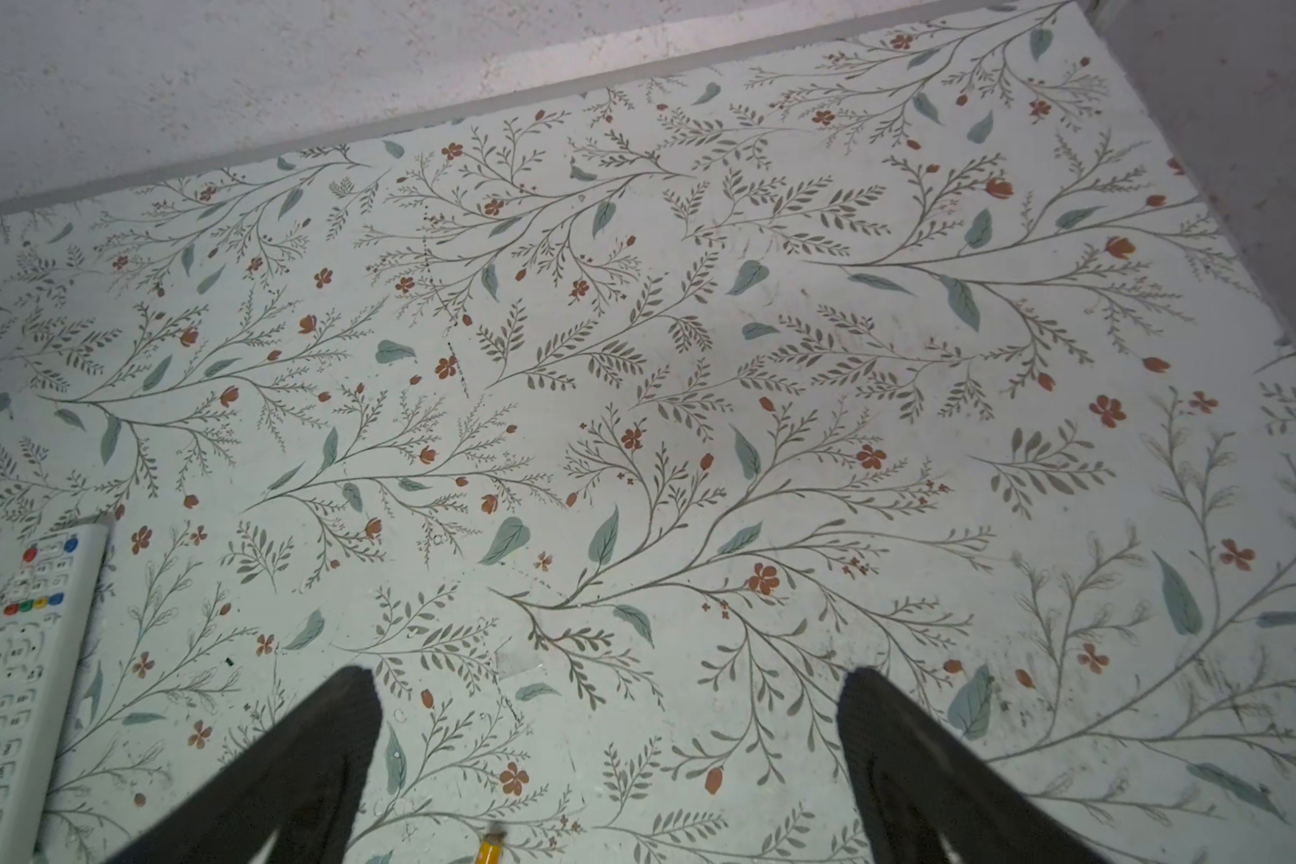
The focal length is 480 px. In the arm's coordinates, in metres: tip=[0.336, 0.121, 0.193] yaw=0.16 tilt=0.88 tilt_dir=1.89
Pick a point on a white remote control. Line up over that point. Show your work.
White remote control: at (46, 589)
Spot straight below the gripper: (668, 656)
Offset right in the picture ≈ -0.397 m
Offset up in the picture ≈ 0.037 m
Picture right, in the arm's axes = (cos(yaw), sin(yaw)) = (cos(0.16), sin(0.16)) = (0.987, 0.159)
Picture up, in the arm's axes = (-sin(yaw), cos(yaw)) = (-0.159, 0.987)
Move = offset right × picture right + offset up × picture up = -0.397 × (0.987, 0.159) + 0.037 × (-0.159, 0.987) = (-0.398, -0.027) m
New position = tip + move = (0.336, 0.121) + (-0.398, -0.027) = (-0.062, 0.094) m
Distance to move = √((-0.398)² + (-0.027)²) = 0.399 m
Lined up before the move (within 0.02 m)? 0.399 ≥ 0.02, so no
